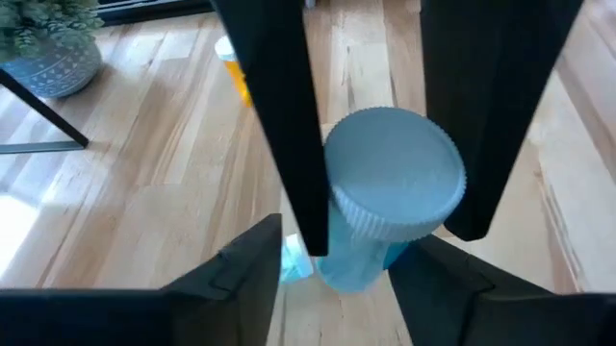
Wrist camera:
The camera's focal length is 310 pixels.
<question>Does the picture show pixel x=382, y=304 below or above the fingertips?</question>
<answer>Below.</answer>
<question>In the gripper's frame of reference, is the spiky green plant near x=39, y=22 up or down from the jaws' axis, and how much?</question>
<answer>3.6 in up.</answer>
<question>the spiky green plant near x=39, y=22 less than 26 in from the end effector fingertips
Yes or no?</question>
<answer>Yes.</answer>
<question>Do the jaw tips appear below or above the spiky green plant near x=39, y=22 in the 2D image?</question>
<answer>Below.</answer>
